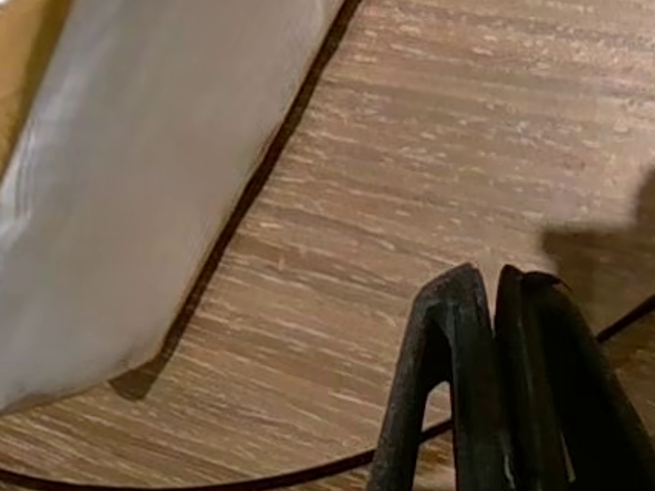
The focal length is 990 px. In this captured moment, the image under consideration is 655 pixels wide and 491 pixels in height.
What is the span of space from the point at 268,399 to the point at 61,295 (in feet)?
0.140

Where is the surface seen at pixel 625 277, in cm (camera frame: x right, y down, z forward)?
(4.7, 0.5, 15.3)

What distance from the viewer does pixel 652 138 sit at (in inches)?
5.92

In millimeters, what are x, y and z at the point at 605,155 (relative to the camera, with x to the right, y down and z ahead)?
(43, -14, 154)

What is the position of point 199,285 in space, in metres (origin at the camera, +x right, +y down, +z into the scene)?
(-0.024, 0.008, 0.186)

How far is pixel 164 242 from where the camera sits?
0.171 metres

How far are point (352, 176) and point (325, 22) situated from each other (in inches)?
1.03

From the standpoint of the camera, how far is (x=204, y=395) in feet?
0.607

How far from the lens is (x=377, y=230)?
169 mm

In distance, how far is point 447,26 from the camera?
0.539ft

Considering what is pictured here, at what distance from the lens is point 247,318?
181 millimetres

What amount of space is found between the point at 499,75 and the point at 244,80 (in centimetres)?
4.1

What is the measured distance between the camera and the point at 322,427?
17.5 cm

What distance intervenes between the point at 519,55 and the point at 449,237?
0.031m

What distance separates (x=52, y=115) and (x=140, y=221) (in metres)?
0.030

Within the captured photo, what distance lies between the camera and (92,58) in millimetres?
138

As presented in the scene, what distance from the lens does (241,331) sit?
181 mm
